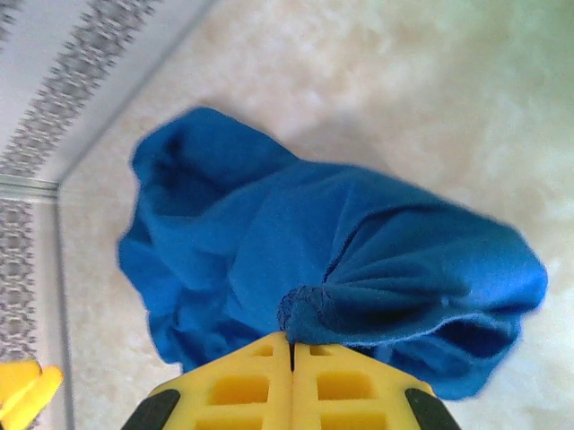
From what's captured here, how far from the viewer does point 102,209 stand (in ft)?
2.075

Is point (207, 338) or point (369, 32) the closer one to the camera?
point (369, 32)

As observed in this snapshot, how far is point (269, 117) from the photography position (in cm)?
38.5

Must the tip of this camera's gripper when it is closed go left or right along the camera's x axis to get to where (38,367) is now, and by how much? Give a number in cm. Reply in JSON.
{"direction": "left", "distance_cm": 20.7}

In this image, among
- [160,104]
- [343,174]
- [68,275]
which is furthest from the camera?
[68,275]

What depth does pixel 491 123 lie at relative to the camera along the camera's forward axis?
0.248 meters

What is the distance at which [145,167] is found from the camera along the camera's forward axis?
43.9 centimetres

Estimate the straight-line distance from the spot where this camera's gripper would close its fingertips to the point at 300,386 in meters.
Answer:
0.029

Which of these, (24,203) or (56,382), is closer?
(56,382)

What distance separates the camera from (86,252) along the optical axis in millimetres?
664

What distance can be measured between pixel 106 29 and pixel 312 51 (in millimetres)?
341

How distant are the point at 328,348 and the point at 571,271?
0.697 feet

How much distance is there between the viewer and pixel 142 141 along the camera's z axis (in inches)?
17.57

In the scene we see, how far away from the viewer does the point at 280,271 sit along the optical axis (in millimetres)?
314

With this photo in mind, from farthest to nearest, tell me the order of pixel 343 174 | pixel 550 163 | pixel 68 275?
pixel 68 275 → pixel 343 174 → pixel 550 163

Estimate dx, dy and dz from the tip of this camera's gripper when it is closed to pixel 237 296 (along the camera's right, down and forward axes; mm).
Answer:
(-52, 43, 266)

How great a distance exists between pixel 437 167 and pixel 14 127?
0.724 meters

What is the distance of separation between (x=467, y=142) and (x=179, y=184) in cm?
31.3

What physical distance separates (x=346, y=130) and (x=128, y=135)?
42.0cm

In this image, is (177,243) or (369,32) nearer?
(369,32)

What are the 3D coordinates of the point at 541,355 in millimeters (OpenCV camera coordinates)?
(160, 86, 220)

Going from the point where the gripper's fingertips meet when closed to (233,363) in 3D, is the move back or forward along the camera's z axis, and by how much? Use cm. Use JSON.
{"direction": "back", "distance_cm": 2.0}

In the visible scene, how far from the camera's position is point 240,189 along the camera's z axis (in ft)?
1.164

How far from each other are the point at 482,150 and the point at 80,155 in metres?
0.752

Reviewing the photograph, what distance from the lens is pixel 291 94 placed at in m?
0.368

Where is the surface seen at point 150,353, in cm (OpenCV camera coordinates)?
(-19.6, 19.3, 50.1)

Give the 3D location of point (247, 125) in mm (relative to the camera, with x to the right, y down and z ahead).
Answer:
(-45, -104, 393)
